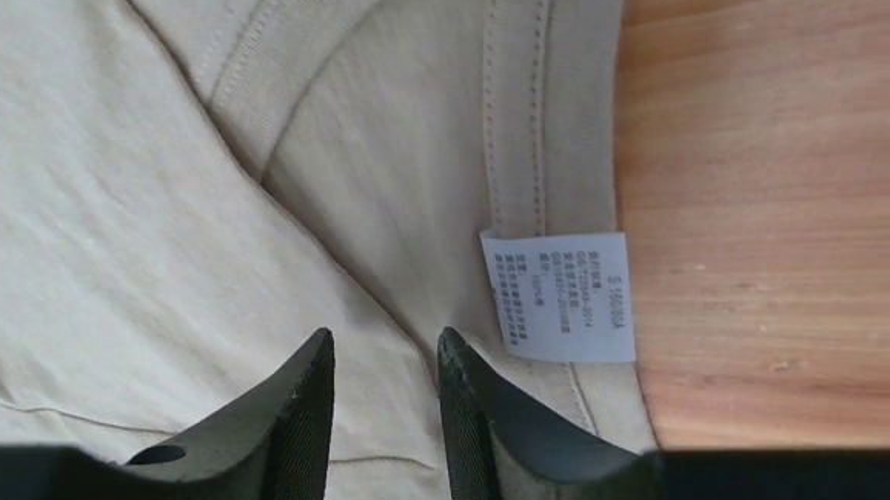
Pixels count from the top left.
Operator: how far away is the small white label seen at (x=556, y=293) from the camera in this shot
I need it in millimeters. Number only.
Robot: 129
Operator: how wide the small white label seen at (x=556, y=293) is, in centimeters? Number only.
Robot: 2.9
